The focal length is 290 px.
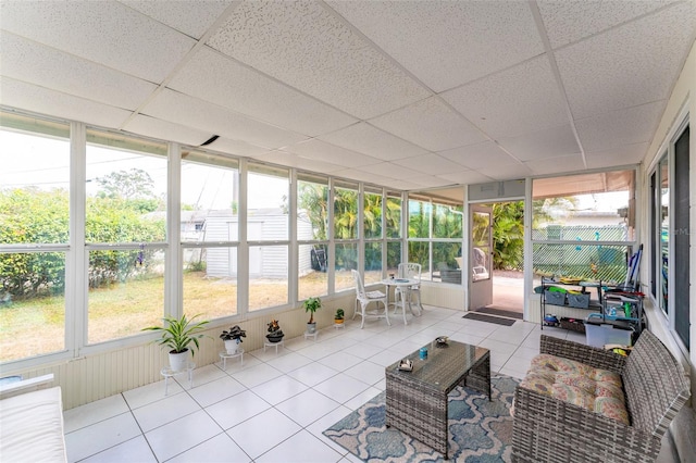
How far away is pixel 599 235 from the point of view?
4500 mm

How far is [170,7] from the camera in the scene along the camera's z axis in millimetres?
1250

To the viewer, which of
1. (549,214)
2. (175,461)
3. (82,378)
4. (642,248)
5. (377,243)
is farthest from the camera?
(377,243)

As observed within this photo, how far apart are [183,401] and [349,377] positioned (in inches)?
62.5

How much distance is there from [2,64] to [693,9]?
346 cm

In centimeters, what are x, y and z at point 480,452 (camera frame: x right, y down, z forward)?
(91, 152, 201)

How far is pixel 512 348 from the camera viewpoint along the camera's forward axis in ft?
12.8

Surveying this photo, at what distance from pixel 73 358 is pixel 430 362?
3.15m

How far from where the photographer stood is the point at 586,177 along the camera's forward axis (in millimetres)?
4559

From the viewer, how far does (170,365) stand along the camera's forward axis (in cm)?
303

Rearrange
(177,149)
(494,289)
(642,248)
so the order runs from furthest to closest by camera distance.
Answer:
(494,289) > (642,248) > (177,149)

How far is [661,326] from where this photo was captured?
255 cm

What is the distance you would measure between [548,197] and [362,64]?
183 inches

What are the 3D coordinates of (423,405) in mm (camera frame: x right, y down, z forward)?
(538, 1243, 2088)

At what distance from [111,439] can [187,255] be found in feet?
5.76

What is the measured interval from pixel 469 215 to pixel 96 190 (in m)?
5.70

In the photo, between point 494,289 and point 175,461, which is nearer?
point 175,461

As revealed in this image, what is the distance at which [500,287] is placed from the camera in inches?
339

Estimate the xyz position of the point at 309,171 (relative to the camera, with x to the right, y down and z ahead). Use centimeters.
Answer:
(-61, -96, 467)

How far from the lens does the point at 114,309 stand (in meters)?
2.89

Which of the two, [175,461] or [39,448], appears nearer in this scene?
[39,448]

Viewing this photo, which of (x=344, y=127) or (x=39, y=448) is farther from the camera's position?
(x=344, y=127)

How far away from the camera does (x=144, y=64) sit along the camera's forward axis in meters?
1.67
